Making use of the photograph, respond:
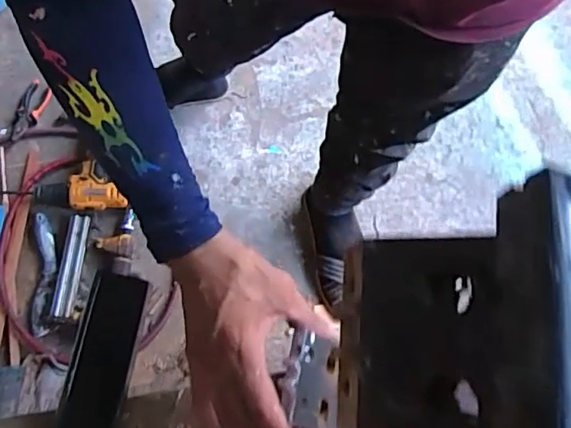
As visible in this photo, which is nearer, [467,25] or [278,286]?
[278,286]

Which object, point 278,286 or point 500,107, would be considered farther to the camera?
point 500,107

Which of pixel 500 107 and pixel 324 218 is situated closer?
pixel 324 218

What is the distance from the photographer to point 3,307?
0.98m

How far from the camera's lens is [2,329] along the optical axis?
0.97 metres

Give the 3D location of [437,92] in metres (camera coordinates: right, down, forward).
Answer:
(0.167, -0.141, 0.646)

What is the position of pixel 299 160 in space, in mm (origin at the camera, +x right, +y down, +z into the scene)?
(24, -118, 1186)

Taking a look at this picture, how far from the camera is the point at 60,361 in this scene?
0.98 meters

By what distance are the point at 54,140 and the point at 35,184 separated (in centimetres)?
10.4

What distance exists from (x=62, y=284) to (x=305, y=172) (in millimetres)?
543

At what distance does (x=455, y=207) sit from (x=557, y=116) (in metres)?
0.34

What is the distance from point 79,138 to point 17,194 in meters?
0.17

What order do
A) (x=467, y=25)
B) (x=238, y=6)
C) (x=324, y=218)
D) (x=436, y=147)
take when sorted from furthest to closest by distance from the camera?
(x=436, y=147)
(x=324, y=218)
(x=238, y=6)
(x=467, y=25)

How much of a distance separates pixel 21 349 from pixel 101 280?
0.62 meters

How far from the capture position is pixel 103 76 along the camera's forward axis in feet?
1.17

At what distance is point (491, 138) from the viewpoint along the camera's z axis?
1.29 m

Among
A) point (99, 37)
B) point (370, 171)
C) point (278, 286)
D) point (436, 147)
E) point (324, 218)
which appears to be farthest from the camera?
point (436, 147)

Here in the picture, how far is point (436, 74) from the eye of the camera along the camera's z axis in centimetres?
61.5

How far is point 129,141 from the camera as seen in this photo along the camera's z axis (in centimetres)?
38.1

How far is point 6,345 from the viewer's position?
38.26 inches

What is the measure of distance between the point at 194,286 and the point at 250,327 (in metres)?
0.06

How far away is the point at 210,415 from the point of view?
1.439ft

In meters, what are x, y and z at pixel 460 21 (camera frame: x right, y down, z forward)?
(0.160, -0.183, 0.529)
